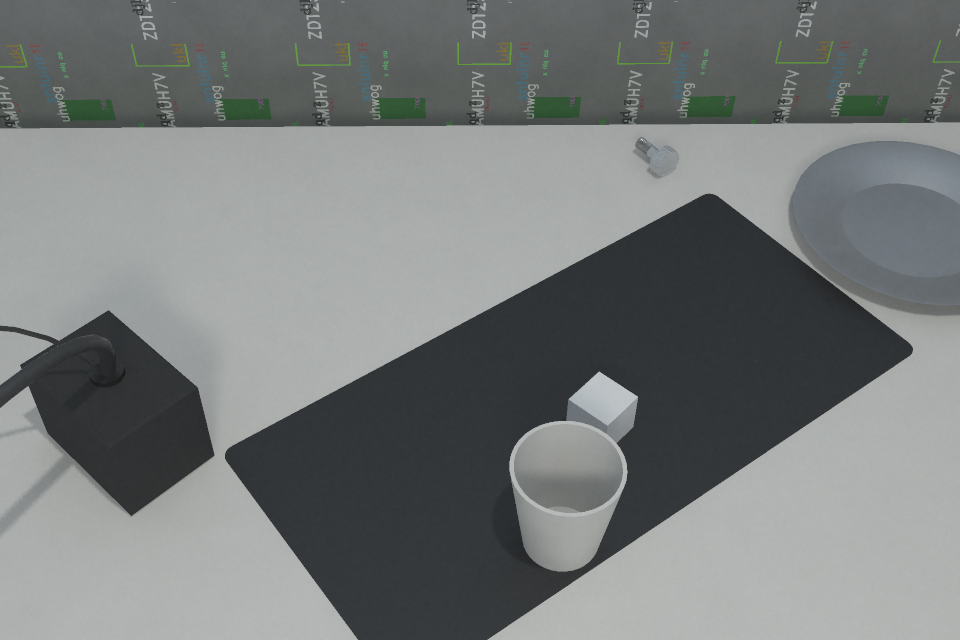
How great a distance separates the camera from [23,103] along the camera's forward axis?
1.33 metres

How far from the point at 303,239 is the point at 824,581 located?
0.55 metres

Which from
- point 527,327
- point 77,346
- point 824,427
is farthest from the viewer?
point 527,327

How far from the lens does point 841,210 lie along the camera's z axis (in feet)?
3.80

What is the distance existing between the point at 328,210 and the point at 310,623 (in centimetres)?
43.6

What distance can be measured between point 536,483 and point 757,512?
0.573 feet

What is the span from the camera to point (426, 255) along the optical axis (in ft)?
3.67

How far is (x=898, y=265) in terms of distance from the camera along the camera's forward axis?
43.69 inches

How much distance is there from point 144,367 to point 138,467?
74 mm

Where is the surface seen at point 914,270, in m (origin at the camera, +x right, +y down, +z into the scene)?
(0.394, -0.045, 1.106)

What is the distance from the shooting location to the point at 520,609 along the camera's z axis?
2.858 feet

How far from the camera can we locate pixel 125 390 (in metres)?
0.89

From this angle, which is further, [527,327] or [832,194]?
[832,194]

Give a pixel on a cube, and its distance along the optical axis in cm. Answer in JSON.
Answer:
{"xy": [604, 406], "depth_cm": 94.9}

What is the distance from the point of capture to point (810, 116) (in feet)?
4.48

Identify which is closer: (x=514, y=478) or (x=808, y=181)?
(x=514, y=478)

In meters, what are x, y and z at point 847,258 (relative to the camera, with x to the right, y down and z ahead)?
(0.333, -0.056, 1.104)

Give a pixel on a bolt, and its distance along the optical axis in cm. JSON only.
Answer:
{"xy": [659, 157], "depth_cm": 118.1}

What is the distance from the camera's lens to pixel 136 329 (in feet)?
3.45
